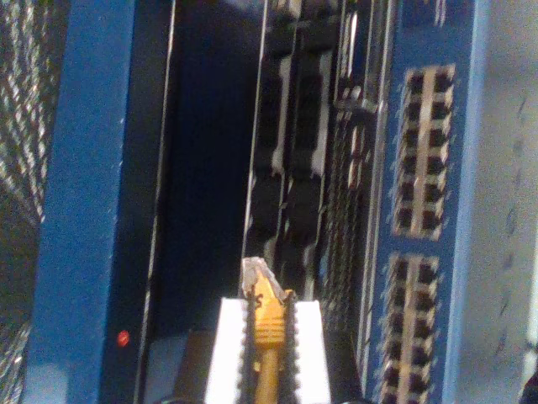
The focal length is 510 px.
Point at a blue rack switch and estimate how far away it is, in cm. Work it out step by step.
Location: (428, 211)
Edge pixels: (381, 196), (471, 205)
Span in the image = √((471 - 381)² + (205 - 196)²) = 90 px
Actual span ≈ 4.6 cm
Distance from the camera = focal length × actual span / span in the image = 510 × 4.6 / 90 = 26.1 cm
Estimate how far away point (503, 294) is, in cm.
35.7
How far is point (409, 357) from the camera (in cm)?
27.2
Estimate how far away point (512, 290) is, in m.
0.380
